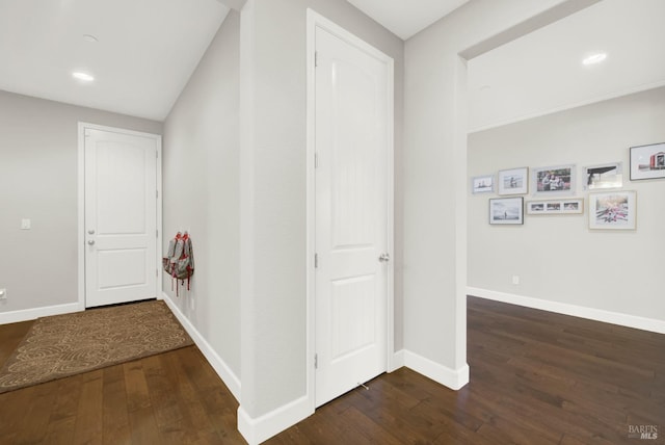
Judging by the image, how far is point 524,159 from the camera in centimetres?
412

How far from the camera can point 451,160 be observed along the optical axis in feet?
6.91

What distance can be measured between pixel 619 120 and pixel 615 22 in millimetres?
1749

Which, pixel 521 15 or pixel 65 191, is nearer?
pixel 521 15

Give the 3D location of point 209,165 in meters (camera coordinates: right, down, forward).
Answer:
(-1.06, -0.49, 2.48)

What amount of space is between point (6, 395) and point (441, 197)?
11.1 ft

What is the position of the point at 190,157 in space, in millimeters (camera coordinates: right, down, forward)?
(-1476, -676, 2998)

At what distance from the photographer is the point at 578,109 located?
143 inches

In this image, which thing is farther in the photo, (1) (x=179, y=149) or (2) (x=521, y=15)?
(1) (x=179, y=149)

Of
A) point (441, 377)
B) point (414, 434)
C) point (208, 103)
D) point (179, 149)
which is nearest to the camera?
point (414, 434)

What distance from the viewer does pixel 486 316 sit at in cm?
363

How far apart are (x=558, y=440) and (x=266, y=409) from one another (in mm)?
1625

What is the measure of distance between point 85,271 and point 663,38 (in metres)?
6.60

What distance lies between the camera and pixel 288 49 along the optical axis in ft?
5.54

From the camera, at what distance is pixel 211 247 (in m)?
2.44

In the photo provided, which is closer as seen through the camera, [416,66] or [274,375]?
[274,375]

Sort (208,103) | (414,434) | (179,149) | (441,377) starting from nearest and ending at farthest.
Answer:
(414,434) < (441,377) < (208,103) < (179,149)

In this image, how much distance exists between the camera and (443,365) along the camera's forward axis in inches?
84.5

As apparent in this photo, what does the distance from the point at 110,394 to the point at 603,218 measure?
518 cm

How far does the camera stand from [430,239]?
2.24 metres

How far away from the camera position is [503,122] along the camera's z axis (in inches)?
167

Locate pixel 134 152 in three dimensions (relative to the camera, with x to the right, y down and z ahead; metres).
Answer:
(-2.89, -1.02, 4.20)

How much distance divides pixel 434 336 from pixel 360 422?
2.79 ft
